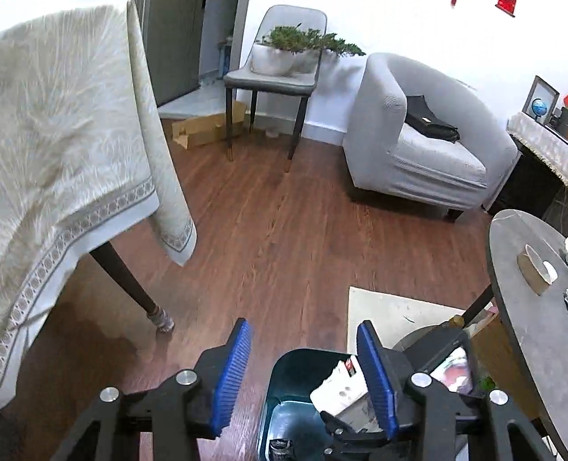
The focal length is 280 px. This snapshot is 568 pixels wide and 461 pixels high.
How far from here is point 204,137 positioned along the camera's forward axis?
1415 millimetres

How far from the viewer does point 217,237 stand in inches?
36.89

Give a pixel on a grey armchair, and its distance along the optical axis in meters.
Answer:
[422,138], 1.001 meters

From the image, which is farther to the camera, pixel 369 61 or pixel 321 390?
pixel 369 61

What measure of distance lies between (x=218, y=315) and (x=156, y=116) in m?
0.557

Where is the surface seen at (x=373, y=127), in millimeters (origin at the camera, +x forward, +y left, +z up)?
(923, -321, 384)

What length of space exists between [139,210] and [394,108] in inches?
33.36

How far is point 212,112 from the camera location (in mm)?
1854

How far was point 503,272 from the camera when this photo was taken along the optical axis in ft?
0.754

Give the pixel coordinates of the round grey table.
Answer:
[542, 384]

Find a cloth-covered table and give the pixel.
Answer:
[37, 161]

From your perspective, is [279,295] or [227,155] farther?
[227,155]

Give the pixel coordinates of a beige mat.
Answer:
[395, 312]

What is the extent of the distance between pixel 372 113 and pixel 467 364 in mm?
968

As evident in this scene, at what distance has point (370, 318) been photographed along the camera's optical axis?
762mm

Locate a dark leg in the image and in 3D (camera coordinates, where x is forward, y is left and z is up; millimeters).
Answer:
[127, 281], at (490, 322, -96)

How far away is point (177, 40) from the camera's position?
1786mm

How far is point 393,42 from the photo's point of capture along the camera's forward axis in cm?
116.2

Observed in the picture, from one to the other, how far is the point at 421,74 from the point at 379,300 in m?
1.198

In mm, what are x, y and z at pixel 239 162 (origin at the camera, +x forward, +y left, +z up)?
(1338, 224, 344)

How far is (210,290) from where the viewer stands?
0.773m

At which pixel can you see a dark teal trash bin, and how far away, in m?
(292,455), 0.438 m

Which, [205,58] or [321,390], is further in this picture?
[205,58]
